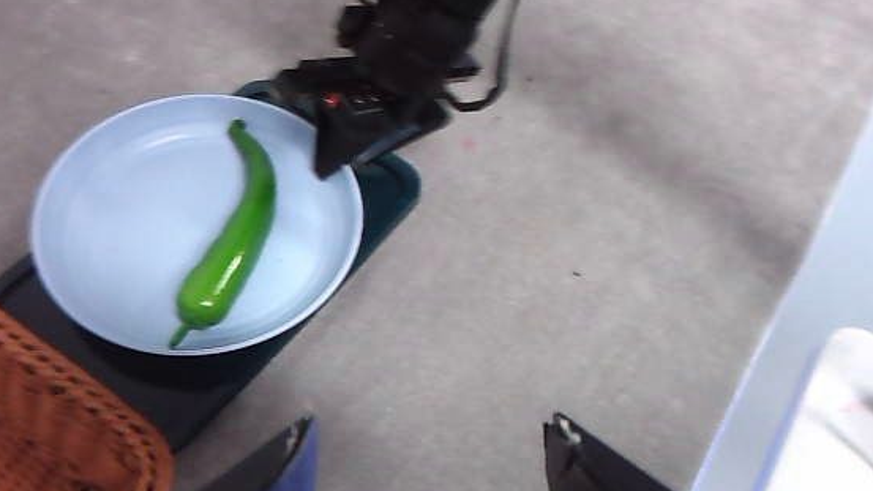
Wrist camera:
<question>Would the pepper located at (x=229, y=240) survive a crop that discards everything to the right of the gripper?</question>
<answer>yes</answer>
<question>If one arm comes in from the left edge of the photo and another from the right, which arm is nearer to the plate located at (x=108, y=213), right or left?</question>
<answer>left</answer>
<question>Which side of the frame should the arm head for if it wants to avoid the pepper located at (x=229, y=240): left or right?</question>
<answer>right</answer>
